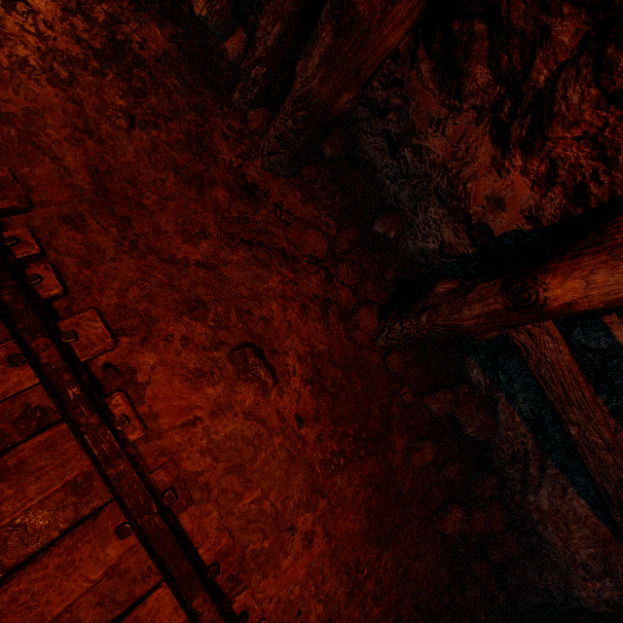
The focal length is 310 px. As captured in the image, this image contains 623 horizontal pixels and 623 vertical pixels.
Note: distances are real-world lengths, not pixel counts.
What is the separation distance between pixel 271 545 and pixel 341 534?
0.46m

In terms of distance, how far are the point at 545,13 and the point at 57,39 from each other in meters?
2.57

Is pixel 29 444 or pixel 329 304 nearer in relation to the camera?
pixel 29 444

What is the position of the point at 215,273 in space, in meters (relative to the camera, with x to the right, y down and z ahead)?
(-0.61, -0.24, 1.97)

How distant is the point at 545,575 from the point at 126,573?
303 cm

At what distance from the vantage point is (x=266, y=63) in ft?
6.50

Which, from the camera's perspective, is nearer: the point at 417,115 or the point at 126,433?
the point at 126,433

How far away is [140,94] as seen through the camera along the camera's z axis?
1857 mm

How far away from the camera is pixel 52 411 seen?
1.42 meters

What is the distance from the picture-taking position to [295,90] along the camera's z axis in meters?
1.84

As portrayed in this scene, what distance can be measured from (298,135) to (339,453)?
2074 mm

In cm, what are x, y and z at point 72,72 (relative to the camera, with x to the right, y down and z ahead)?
(-127, -127, 166)

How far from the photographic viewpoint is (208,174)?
2041 millimetres

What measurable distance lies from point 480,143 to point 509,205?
1.56 feet

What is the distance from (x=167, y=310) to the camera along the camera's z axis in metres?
1.78

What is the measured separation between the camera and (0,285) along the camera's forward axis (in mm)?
1260

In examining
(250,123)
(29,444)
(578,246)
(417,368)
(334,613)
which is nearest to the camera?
(29,444)

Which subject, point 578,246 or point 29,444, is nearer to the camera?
point 29,444

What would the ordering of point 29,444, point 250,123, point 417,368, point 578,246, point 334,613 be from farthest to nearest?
point 417,368
point 250,123
point 334,613
point 578,246
point 29,444

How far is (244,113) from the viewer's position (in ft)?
7.61

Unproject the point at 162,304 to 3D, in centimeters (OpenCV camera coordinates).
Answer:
(-84, -4, 176)

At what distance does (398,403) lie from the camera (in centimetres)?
243

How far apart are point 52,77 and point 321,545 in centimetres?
288
